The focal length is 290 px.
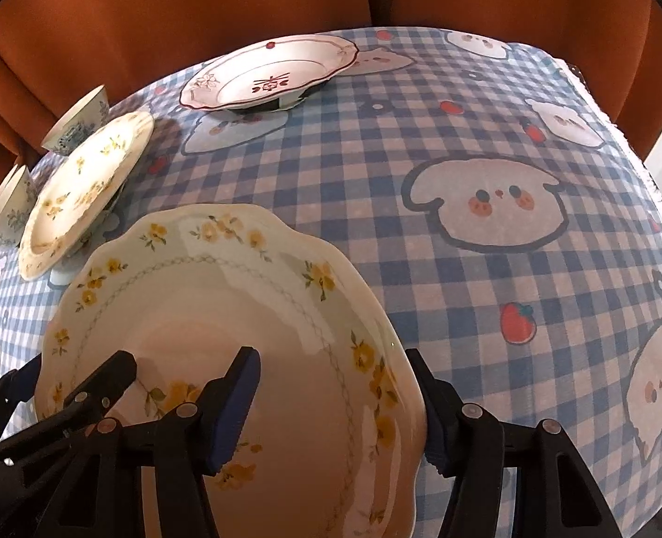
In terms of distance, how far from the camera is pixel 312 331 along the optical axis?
113 millimetres

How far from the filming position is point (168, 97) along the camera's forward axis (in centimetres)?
29.6

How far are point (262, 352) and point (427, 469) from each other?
0.09 metres

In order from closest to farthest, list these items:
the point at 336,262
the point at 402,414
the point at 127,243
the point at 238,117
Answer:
the point at 402,414
the point at 336,262
the point at 127,243
the point at 238,117

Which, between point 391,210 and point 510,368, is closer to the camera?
point 510,368

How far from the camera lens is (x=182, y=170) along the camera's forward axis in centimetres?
20.3

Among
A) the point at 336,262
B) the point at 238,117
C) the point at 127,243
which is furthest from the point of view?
the point at 238,117

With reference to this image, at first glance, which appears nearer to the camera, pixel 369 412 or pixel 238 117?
pixel 369 412

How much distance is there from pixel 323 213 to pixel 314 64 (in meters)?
0.20

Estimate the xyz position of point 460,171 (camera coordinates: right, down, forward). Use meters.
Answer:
(0.085, -0.064, 0.167)

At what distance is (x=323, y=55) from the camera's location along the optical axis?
0.24 meters

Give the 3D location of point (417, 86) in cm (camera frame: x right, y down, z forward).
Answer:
(8.1, -17.3, 22.3)

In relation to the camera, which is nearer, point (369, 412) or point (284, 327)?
point (369, 412)

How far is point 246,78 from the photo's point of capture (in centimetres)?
25.6

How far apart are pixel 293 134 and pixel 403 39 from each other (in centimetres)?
24.3

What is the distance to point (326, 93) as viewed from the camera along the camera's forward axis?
22.8 centimetres

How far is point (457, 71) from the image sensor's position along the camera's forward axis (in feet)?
0.78

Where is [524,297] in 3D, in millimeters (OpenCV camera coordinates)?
(102, 14, 125)

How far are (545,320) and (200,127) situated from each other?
308mm

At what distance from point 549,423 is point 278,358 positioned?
0.11 m

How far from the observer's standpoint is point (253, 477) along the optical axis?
0.10 metres

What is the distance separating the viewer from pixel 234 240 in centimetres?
12.6
